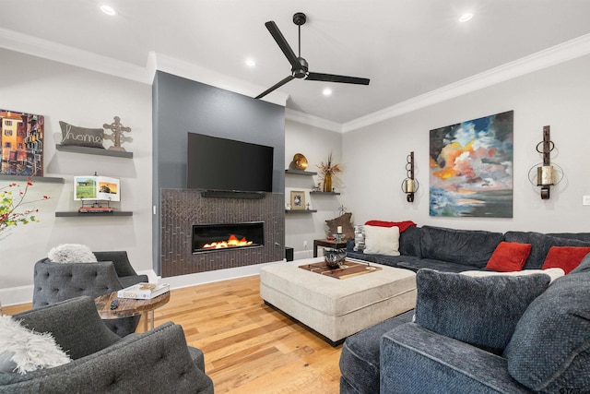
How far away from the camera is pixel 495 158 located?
3.58 metres

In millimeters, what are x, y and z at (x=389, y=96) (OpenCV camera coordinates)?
(1618, -1720, 4492)

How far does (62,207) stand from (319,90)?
12.8 ft

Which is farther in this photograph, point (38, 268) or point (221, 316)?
point (221, 316)

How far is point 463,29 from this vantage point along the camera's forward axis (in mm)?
2818

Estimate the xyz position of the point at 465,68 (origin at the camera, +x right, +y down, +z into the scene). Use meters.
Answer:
(2.32, -1.75, 3.58)

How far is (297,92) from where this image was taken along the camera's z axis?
439 cm

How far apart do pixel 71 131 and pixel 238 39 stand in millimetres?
2313

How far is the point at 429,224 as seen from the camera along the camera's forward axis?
170 inches

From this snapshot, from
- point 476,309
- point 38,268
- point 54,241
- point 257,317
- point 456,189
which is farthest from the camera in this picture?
point 456,189

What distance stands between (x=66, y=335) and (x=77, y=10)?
3.12 meters

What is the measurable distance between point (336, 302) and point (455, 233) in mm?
2467

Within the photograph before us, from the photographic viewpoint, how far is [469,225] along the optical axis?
12.6 ft

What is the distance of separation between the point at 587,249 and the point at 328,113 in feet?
13.6

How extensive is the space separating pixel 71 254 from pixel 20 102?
233cm

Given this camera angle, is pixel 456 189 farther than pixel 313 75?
Yes

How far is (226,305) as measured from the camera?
296 cm

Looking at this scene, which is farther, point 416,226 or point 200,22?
point 416,226

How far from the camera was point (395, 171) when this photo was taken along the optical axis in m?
4.89

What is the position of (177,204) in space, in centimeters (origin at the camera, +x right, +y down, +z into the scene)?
(-162, 10, 361)

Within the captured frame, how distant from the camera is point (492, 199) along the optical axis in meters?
3.61

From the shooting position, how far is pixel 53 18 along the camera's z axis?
2.72 meters

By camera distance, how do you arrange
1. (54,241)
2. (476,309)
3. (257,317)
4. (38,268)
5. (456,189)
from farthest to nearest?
1. (456,189)
2. (54,241)
3. (257,317)
4. (38,268)
5. (476,309)
